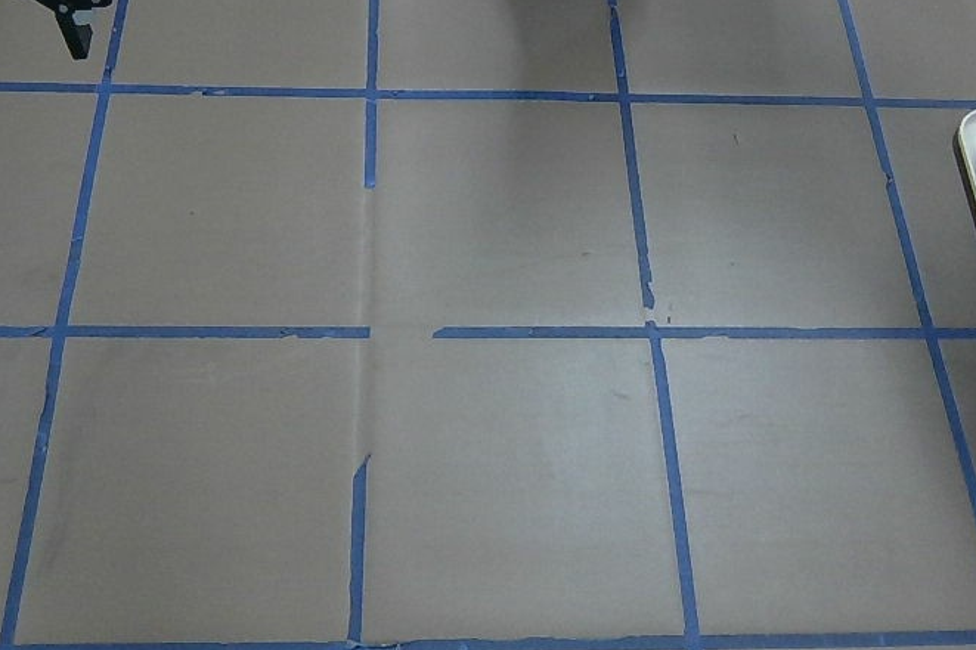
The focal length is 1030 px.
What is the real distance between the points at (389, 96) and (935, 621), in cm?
61.8
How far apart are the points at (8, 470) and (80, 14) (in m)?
0.421
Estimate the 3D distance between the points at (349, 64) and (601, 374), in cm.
37.9
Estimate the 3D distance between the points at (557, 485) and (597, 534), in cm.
4.6
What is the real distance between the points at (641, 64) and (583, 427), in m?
0.367
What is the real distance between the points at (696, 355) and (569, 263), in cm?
13.0
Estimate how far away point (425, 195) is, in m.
0.922
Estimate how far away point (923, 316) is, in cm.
87.8
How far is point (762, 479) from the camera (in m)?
0.806
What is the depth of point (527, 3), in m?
1.034
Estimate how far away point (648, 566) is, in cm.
77.0
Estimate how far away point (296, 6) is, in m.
1.022
